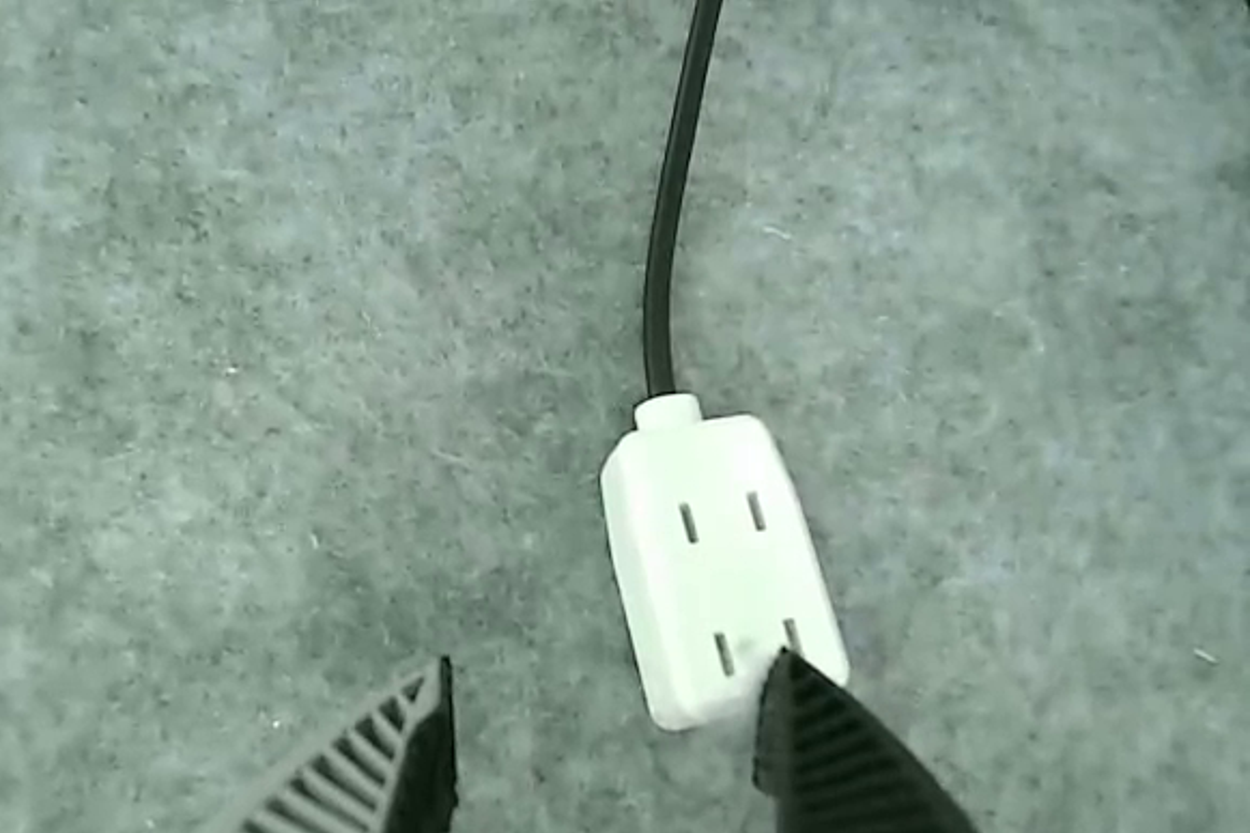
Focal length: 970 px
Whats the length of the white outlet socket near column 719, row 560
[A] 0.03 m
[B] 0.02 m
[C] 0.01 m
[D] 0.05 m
[D]

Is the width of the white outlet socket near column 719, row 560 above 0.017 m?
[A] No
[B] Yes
[B]

